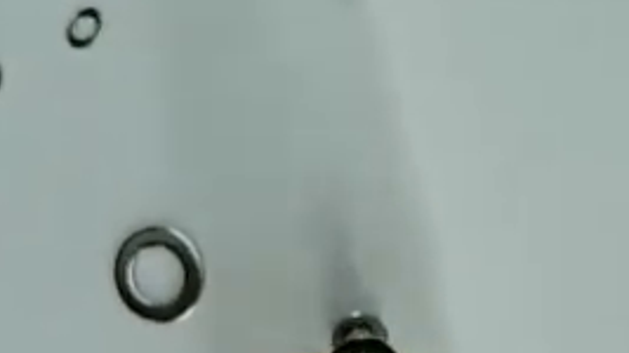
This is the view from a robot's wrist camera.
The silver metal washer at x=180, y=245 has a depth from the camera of 6.8in.
